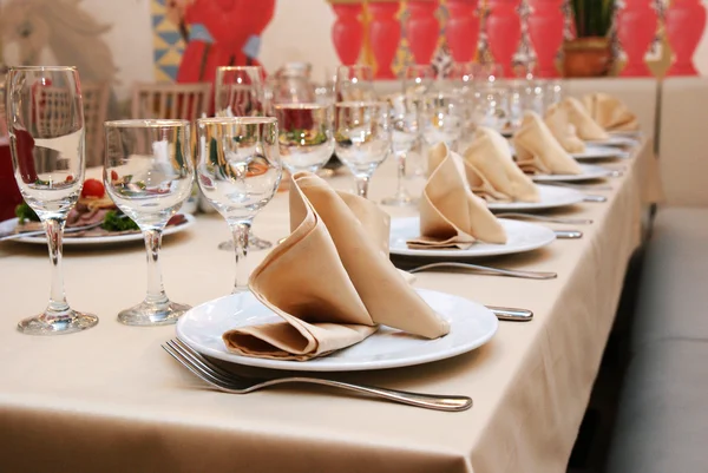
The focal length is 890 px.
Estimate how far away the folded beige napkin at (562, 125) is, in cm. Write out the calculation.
Endpoints: (551, 105), (579, 152)
Physical size ≈ 13.9 cm
Size in the image = √((579 − 551)² + (152 − 105)²) = 55 px
Depth = focal length × physical size ÷ size in the image = 890 × 13.9 ÷ 55 = 224.9 cm
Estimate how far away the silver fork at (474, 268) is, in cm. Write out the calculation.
Endpoints: (417, 266), (556, 274)
Physical size ≈ 16.0 cm
Size in the image = √((556 − 417)² + (274 − 266)²) = 139 px
Depth = focal length × physical size ÷ size in the image = 890 × 16.0 ÷ 139 = 102.4 cm
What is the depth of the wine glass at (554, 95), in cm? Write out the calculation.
Endpoints: (548, 80), (546, 110)
Physical size ≈ 9.6 cm
Size in the image = √((548 − 546)² + (110 − 80)²) = 30 px
Depth = focal length × physical size ÷ size in the image = 890 × 9.6 ÷ 30 = 284.8 cm
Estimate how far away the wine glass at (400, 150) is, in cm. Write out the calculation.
Endpoints: (407, 94), (397, 206)
Physical size ≈ 18.9 cm
Size in the image = √((407 − 397)² + (206 − 94)²) = 112 px
Depth = focal length × physical size ÷ size in the image = 890 × 18.9 ÷ 112 = 150.2 cm
